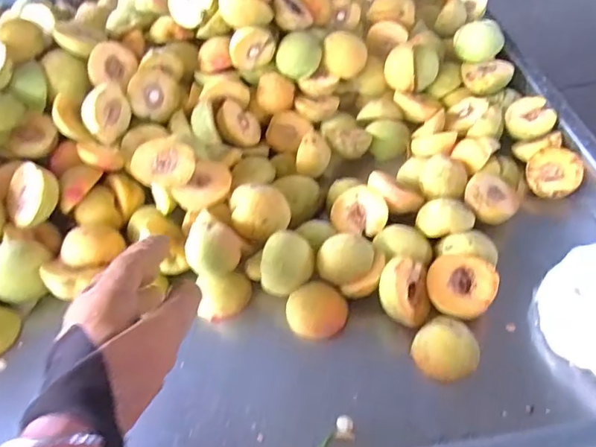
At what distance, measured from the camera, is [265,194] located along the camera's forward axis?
0.544m

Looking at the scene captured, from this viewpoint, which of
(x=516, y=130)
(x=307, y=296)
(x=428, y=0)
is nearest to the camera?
(x=307, y=296)

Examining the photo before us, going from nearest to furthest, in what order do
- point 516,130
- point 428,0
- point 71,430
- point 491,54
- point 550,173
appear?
point 71,430, point 550,173, point 516,130, point 491,54, point 428,0

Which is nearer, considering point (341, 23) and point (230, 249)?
point (230, 249)

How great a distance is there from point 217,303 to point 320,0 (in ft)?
1.467

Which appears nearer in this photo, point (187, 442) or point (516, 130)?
point (187, 442)

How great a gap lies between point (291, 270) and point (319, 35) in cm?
38.7

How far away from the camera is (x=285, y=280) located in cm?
50.9

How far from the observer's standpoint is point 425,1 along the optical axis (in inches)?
36.55

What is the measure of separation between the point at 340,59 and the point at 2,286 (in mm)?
469

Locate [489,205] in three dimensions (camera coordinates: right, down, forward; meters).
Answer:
(0.208, -0.019, 0.547)

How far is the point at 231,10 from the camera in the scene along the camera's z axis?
663 mm

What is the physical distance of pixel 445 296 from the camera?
0.467 meters

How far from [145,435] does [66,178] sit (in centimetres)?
30.3

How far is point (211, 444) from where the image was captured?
0.446m

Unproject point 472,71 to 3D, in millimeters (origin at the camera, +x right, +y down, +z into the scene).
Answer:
(244, -212, 703)

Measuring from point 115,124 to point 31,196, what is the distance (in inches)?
4.65

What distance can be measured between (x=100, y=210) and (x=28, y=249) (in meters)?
0.081

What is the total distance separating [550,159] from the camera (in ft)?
1.880

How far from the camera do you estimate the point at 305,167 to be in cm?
61.5

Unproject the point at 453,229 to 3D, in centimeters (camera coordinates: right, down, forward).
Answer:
(16.4, 0.6, 53.2)

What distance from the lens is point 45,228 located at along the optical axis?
0.575m
